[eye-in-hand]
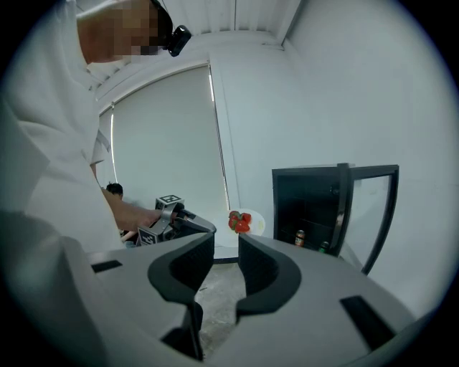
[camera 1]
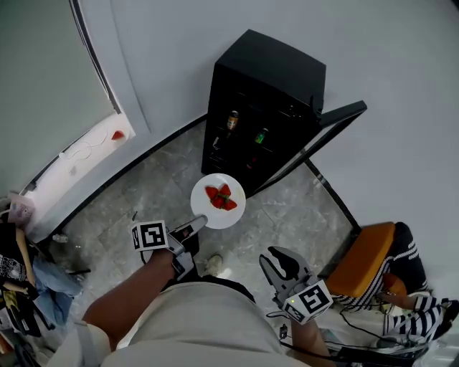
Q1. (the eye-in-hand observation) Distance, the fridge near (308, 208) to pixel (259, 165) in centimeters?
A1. 55.6 cm.

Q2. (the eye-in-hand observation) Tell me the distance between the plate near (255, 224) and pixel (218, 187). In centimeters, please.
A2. 86.9 cm.

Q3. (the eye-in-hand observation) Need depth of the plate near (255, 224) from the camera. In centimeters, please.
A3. 27.1 cm.

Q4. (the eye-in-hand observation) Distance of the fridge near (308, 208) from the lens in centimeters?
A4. 64.9 cm.

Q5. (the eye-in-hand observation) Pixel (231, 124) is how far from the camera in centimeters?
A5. 97.3 cm.

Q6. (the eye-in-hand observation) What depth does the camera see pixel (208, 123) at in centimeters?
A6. 103.9 cm.

